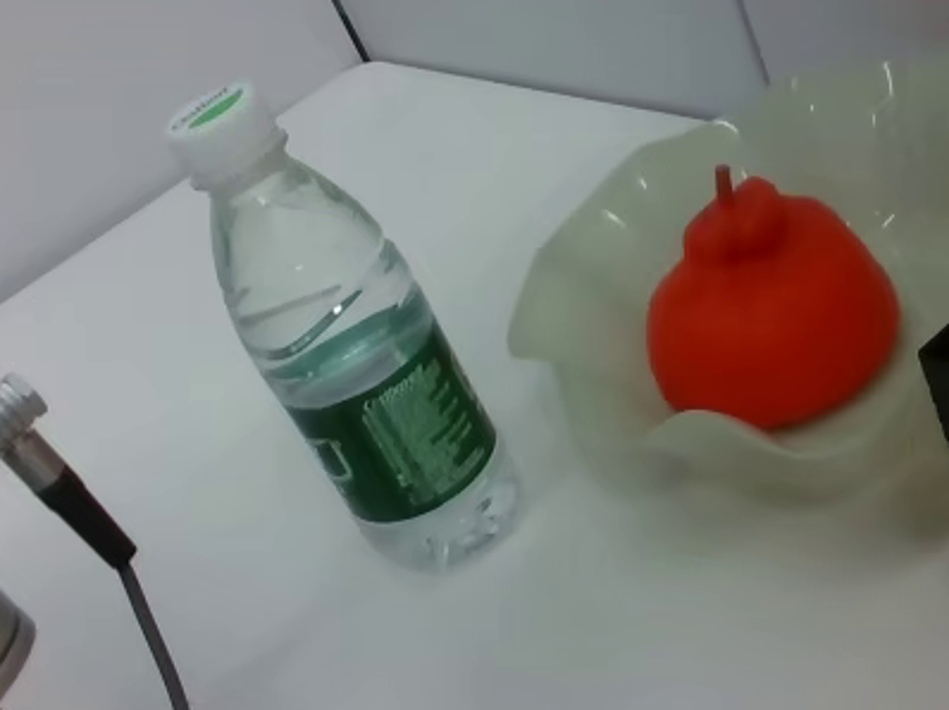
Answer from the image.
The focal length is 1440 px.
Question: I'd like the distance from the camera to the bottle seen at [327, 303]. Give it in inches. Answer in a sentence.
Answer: From the lens, the bottle seen at [327, 303] is about 18 inches away.

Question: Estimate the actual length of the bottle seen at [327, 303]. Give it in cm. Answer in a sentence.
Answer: In real life, the bottle seen at [327, 303] is about 18 centimeters long.

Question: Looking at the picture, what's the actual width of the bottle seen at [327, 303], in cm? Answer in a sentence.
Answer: Width-wise, the bottle seen at [327, 303] comes in at 6 centimeters.

